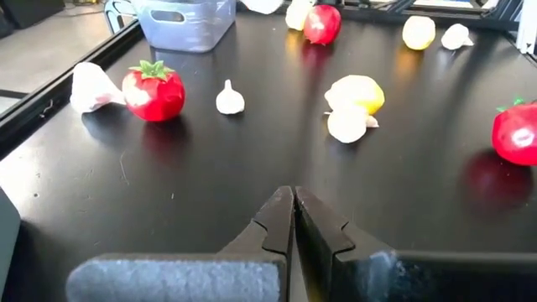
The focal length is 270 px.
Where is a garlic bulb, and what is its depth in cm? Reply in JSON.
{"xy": [230, 100], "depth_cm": 34.1}
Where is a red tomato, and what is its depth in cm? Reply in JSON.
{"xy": [153, 88], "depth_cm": 29.9}
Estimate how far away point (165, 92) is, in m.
0.308
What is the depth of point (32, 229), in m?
0.235
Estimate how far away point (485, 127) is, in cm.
33.9
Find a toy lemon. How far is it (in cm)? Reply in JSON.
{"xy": [418, 28], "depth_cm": 46.5}
